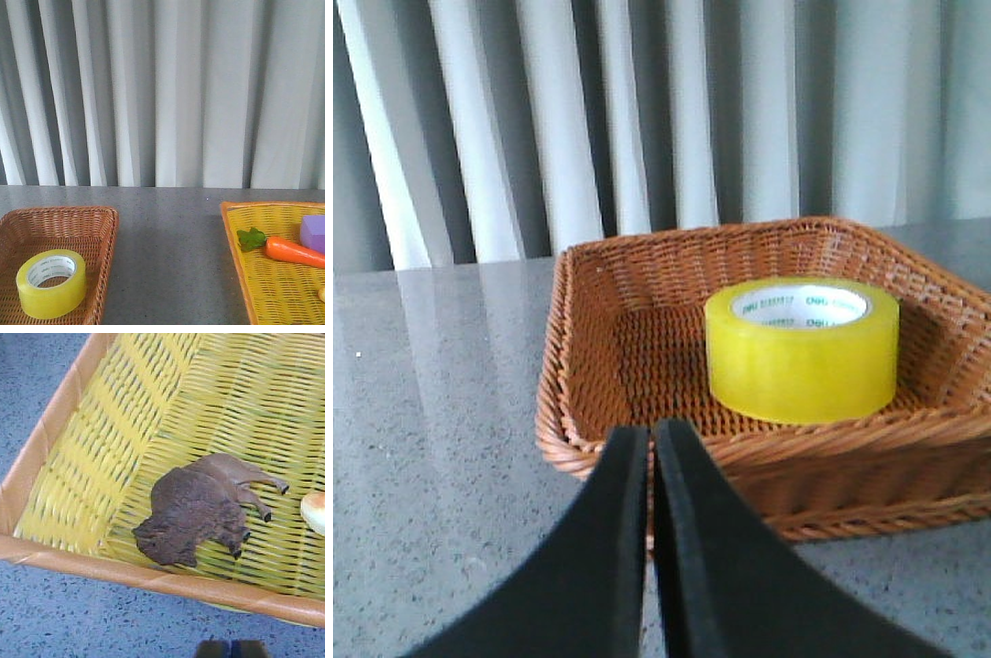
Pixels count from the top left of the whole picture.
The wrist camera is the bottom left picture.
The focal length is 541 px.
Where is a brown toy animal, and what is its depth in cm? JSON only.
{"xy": [200, 509], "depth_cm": 28.7}
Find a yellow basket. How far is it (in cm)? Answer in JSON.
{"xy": [78, 559], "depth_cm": 22.2}
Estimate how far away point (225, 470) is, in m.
0.311
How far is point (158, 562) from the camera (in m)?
0.284
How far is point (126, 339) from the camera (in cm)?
32.0
